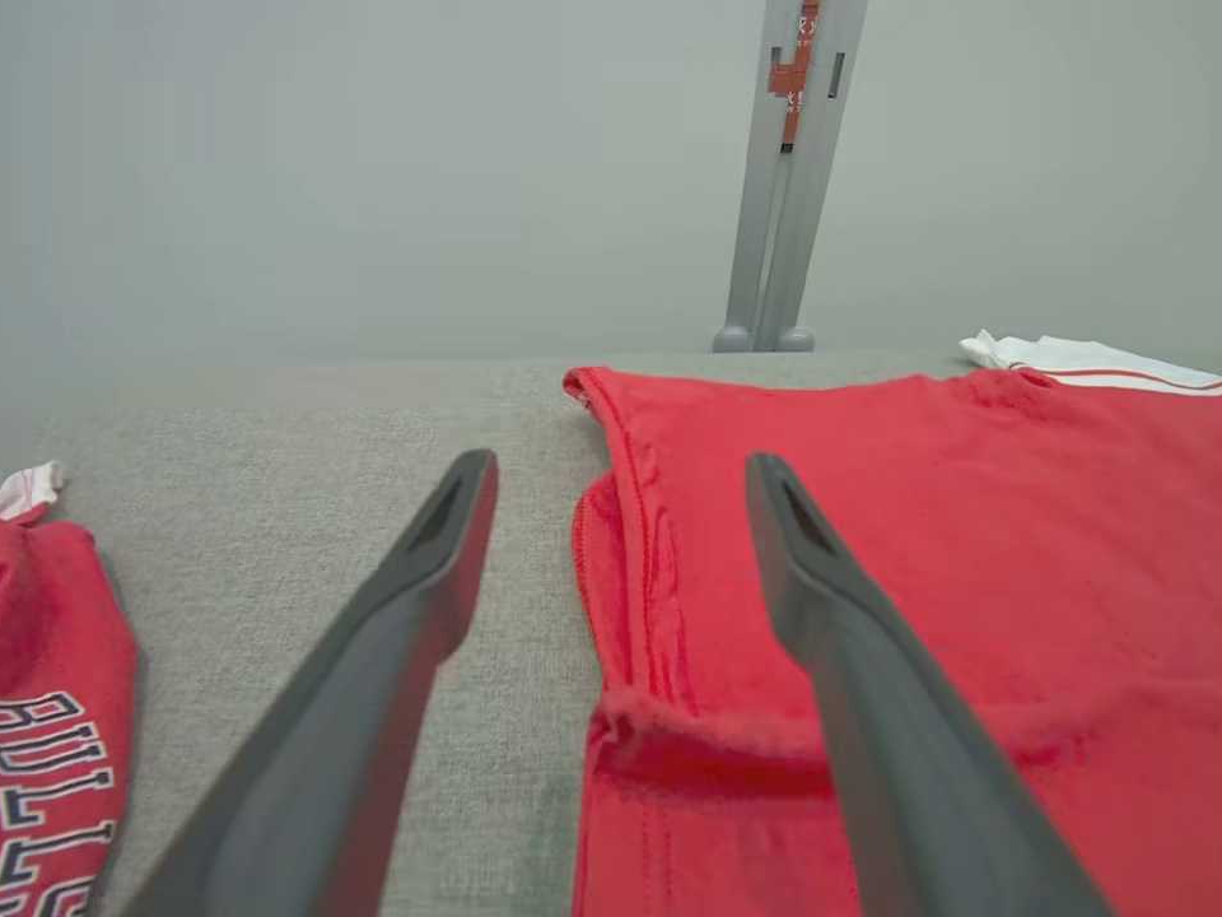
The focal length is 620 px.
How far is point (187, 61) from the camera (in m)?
0.501
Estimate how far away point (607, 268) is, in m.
0.621
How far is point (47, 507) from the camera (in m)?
0.237
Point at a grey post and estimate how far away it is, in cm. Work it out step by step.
Pixel: (787, 177)
Opposite edges: (745, 169), (828, 182)
Apparent size = √((828 - 745)² + (182 - 169)²) = 84 px
Physical size ≈ 7.9 cm
Depth = focal length × physical size / apparent size = 620 × 7.9 / 84 = 58.3 cm
